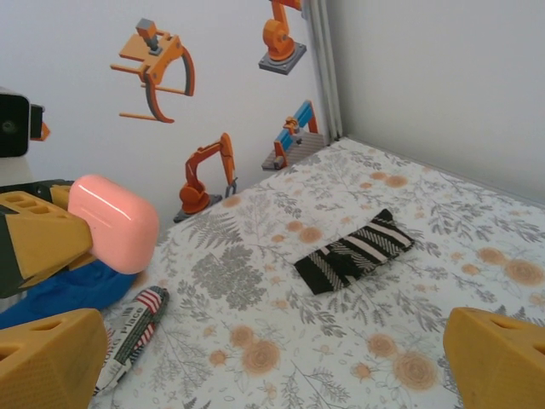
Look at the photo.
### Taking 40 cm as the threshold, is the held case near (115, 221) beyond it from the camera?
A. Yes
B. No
B

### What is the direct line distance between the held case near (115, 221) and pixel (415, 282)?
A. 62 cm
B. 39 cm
B

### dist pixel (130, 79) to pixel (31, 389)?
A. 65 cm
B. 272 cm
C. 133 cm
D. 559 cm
A

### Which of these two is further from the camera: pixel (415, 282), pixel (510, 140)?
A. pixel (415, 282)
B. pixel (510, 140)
B

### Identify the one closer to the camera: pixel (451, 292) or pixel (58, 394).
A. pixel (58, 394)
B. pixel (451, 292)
A

